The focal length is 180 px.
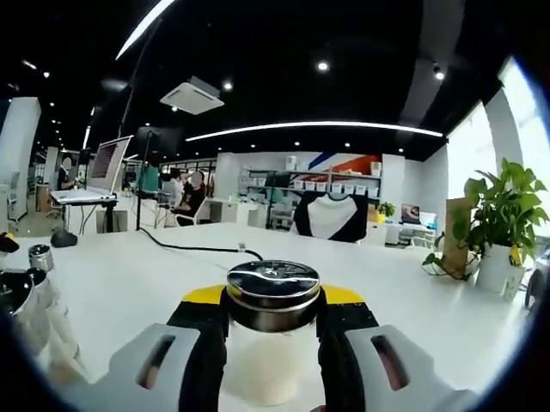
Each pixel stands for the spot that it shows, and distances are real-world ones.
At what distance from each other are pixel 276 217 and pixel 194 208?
89.62 inches

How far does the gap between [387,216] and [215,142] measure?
5.220 metres

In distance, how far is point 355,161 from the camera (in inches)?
183.93

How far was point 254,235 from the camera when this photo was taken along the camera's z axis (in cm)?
80.8

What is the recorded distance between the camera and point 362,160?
15.022 ft

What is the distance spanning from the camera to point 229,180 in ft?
18.520

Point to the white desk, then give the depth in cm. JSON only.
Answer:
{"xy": [137, 284], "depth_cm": 22.9}

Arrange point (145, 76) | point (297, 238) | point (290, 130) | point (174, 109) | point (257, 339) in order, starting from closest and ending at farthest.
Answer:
1. point (257, 339)
2. point (297, 238)
3. point (145, 76)
4. point (174, 109)
5. point (290, 130)

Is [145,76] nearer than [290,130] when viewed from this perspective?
Yes

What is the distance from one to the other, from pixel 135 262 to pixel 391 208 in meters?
3.083

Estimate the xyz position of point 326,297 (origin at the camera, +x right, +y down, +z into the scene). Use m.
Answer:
(0.029, 0.050, 0.087)

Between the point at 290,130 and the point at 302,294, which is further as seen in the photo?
the point at 290,130

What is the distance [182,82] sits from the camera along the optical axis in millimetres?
2129

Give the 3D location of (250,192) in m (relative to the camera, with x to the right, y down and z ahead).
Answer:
(-0.702, -0.406, 5.558)

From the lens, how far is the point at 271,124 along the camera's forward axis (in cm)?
372.3

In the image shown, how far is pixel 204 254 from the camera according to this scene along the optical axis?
46.1 centimetres

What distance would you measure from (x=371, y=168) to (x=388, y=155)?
709 millimetres

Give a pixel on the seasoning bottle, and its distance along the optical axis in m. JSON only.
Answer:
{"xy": [274, 342], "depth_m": 0.173}

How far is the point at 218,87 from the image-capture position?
9.207 ft
